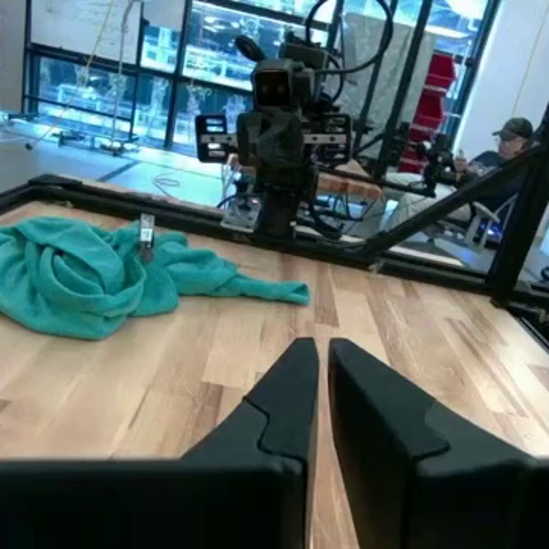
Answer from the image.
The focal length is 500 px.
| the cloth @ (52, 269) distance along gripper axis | 333 mm |
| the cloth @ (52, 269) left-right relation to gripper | left |
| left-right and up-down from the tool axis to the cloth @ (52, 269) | left: 223 mm, down: 91 mm |
